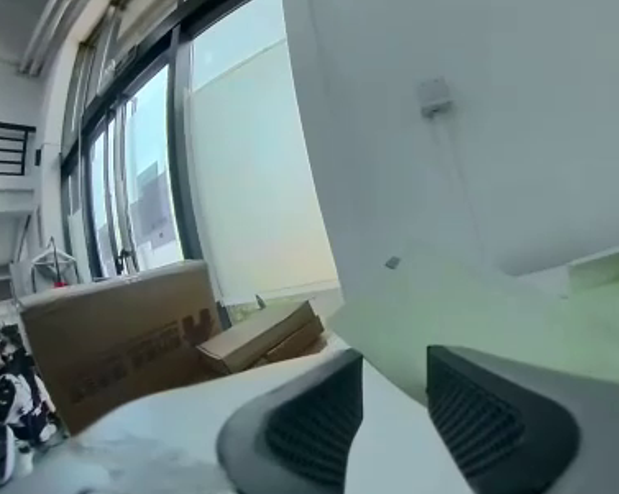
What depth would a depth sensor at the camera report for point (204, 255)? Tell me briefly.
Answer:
Estimated at 1445 millimeters.
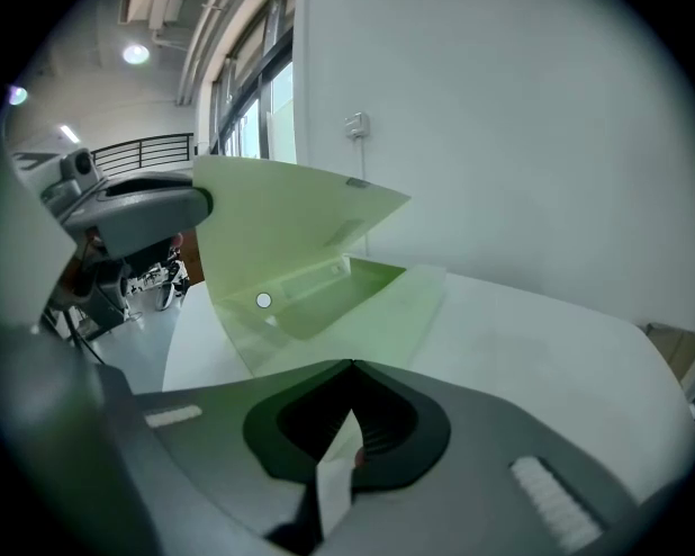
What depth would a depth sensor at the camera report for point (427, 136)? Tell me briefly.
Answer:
Estimated at 390 millimeters.
